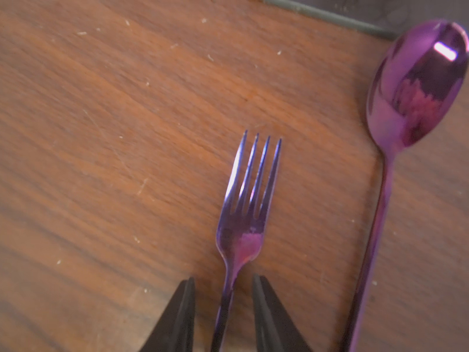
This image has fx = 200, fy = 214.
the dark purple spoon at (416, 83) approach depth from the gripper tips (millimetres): 31
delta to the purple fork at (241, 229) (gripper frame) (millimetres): 12 to the right, 23 up, 14 forward
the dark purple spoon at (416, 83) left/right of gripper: right
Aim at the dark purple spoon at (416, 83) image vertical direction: up
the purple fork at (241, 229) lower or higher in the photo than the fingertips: higher
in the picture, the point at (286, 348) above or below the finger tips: below
